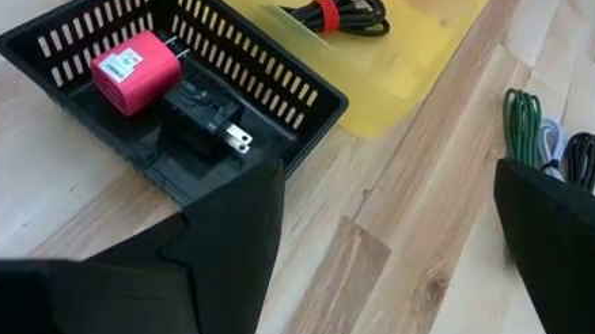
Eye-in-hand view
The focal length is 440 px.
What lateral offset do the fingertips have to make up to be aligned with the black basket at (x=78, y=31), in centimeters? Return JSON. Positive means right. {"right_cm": -16.9}
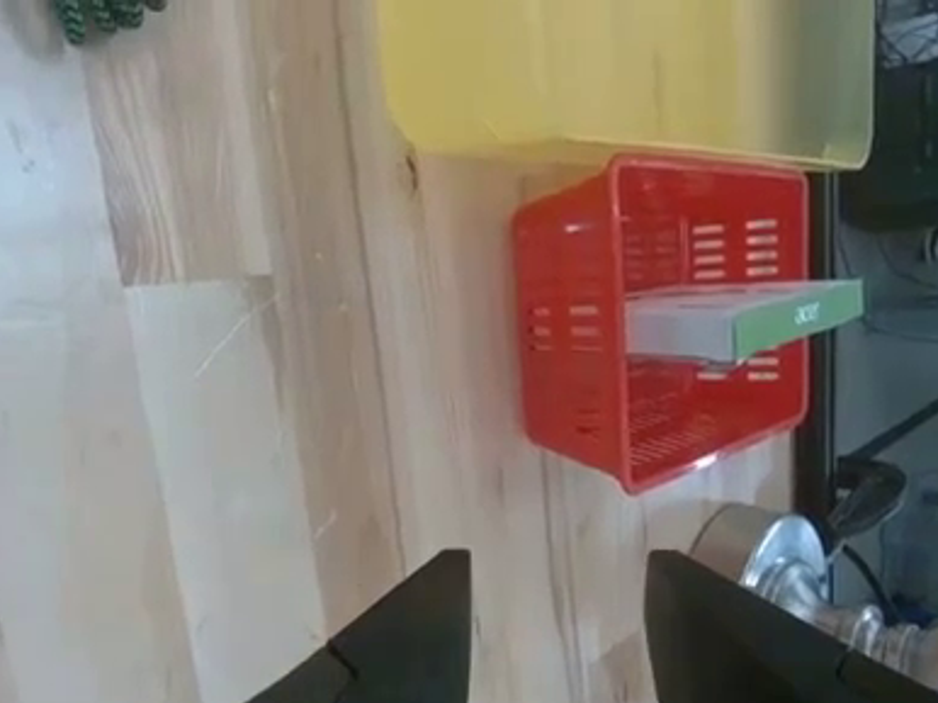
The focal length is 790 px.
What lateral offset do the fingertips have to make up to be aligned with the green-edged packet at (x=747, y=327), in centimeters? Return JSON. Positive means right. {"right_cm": 7.5}
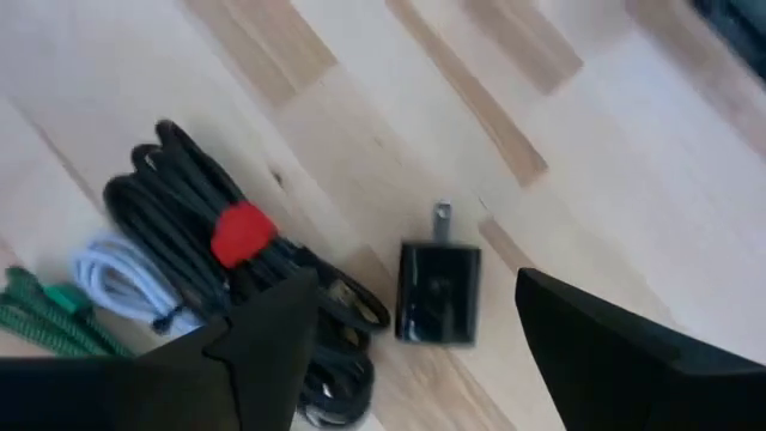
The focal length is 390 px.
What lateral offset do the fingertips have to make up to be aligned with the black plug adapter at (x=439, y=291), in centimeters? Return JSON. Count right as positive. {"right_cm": 1.0}
